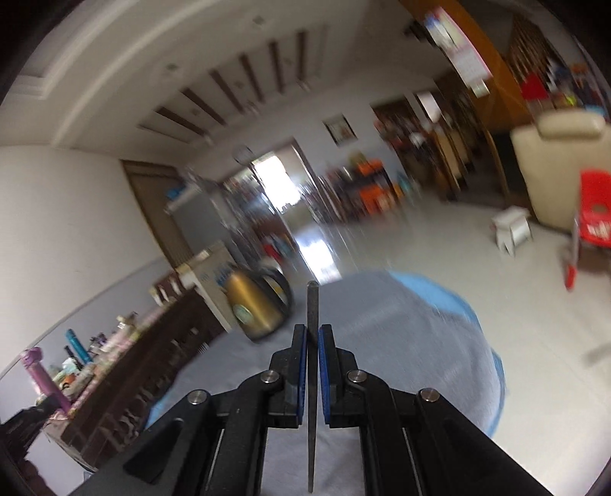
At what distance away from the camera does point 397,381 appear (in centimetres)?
31.8

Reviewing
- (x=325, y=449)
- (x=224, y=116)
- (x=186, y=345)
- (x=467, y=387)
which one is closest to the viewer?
(x=467, y=387)

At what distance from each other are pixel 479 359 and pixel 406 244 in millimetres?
2163

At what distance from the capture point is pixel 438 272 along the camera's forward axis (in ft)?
5.069

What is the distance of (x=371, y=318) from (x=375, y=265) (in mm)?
1766

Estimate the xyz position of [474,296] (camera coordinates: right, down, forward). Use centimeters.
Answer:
(97.7, 16.4, 113.6)

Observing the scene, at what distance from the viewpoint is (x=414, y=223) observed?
8.648 ft

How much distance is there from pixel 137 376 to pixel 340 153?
4714mm

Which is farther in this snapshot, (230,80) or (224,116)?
(224,116)

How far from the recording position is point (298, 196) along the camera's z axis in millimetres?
4708

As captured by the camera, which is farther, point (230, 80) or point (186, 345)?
point (230, 80)

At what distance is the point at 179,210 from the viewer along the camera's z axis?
278.0 cm

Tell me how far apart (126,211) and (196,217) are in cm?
102.7

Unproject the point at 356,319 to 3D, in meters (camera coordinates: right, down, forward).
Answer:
(0.108, 0.116, 0.530)

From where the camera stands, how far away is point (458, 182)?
8.093ft

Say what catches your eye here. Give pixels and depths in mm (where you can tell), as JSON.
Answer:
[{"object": "thin dark utensil handle", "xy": [313, 301]}, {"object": "red chair", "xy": [596, 214]}, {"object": "gold kettle", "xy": [252, 305], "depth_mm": 630}]

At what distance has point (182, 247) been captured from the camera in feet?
9.256

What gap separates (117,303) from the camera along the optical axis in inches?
57.11
